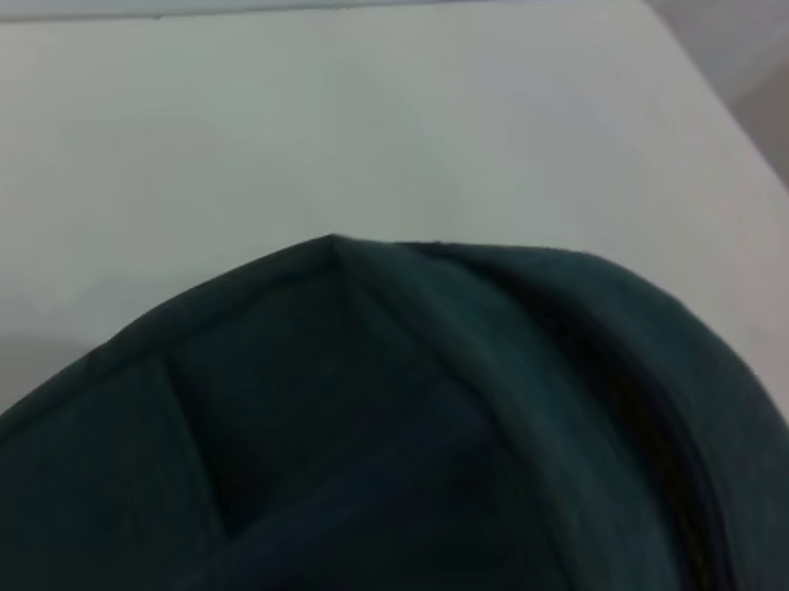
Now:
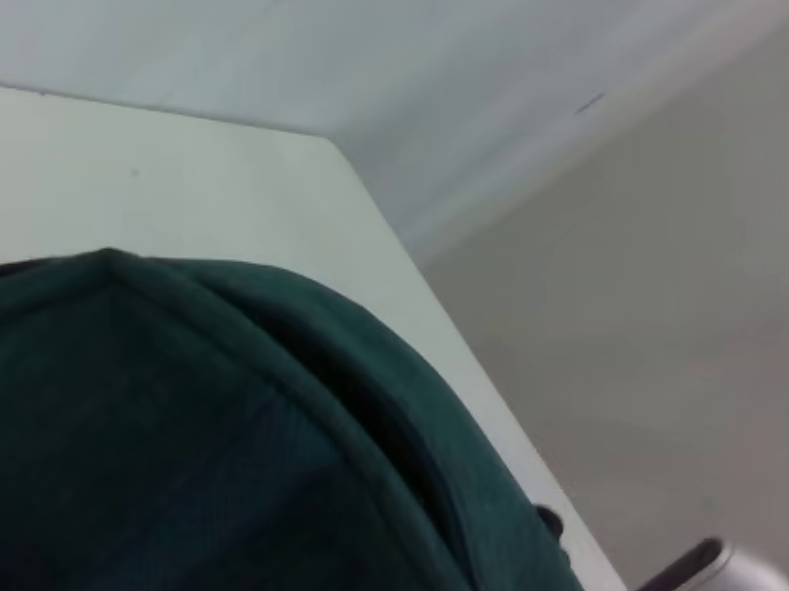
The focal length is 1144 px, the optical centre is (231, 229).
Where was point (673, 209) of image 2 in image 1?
out of view
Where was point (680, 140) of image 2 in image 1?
out of view
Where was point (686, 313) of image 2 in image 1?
out of view
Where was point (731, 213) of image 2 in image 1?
out of view
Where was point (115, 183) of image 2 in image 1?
[409, 88]
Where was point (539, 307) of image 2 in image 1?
out of view
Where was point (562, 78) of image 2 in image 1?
out of view
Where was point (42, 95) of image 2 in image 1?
[333, 7]
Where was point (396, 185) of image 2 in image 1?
[711, 25]
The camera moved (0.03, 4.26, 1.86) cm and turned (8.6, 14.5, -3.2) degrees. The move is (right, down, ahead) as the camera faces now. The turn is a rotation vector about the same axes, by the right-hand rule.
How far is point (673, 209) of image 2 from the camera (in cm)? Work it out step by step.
In image 1: out of view, so can't triangulate
Depth: about 162.0 cm
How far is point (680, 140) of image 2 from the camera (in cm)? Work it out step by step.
In image 1: out of view, so can't triangulate
Depth: about 161.4 cm
